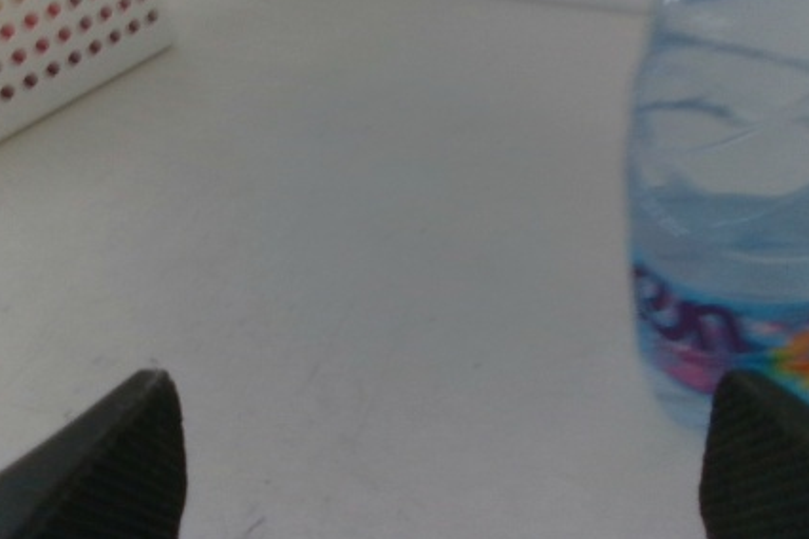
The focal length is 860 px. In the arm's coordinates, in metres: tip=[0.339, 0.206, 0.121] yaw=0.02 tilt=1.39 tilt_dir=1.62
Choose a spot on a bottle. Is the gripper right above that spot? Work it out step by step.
Bottle: at (770, 150)
Going straight down, the gripper lands: below the picture
Gap right in the picture ≈ 0.076 m
Gap up in the picture ≈ 0.088 m
Picture right, in the arm's axes = (cos(yaw), sin(yaw)) = (cos(0.02), sin(0.02)) = (1.000, 0.020)
Picture up, in the arm's axes = (-sin(yaw), cos(yaw)) = (-0.020, 1.000)
Move = gap right × picture right + gap up × picture up = 0.076 × (1.000, 0.020) + 0.088 × (-0.020, 1.000) = (0.074, 0.090) m
Target = tip + move = (0.339, 0.206) + (0.074, 0.090) = (0.413, 0.296) m
Distance to move = √(0.074² + 0.090²) = 0.117 m
Lined up (within 0.02 m)? 0.117 ≥ 0.02, so no
